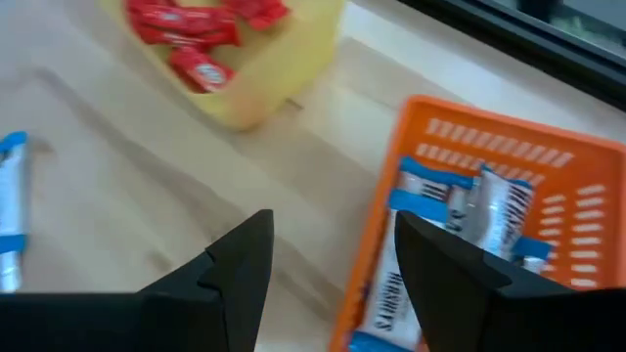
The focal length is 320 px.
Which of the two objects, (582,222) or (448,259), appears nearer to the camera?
(448,259)

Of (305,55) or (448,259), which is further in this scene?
(305,55)

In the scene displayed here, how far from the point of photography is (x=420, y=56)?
248 millimetres

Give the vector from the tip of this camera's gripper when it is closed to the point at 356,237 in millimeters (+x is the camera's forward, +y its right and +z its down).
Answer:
(99, 19, 23)

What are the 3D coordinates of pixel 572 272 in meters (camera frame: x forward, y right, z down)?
(0.161, 0.133, 0.050)

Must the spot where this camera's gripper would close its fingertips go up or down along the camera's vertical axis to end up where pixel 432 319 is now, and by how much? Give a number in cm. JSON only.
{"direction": "down", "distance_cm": 1.9}

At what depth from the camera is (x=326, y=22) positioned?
0.20 metres

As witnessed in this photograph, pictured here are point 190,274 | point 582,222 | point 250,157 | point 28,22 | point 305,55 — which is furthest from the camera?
point 28,22

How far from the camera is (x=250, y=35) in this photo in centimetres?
26.6

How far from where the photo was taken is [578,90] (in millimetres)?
225

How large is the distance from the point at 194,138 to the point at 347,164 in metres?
0.12

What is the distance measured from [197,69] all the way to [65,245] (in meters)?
0.16

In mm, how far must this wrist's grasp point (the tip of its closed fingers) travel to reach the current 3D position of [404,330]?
89

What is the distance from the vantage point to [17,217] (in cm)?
22.7

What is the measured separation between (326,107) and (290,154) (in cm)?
4.6

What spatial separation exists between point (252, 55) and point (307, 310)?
7.81 inches

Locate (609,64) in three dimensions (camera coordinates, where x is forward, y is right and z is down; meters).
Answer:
(0.213, 0.201, -0.074)

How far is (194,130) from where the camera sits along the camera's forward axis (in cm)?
24.6

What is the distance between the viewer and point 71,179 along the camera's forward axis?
9.55 inches

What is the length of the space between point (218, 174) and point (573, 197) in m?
0.22

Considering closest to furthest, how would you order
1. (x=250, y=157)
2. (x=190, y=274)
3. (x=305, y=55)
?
1. (x=190, y=274)
2. (x=305, y=55)
3. (x=250, y=157)

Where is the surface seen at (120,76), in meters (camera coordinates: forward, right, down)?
(0.270, -0.163, -0.083)

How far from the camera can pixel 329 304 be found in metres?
0.20

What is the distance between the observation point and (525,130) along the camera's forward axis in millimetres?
165

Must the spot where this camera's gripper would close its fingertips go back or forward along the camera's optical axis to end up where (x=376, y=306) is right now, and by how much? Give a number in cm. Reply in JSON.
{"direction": "forward", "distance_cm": 5.6}

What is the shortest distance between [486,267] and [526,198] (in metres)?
0.14

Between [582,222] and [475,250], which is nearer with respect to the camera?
[475,250]
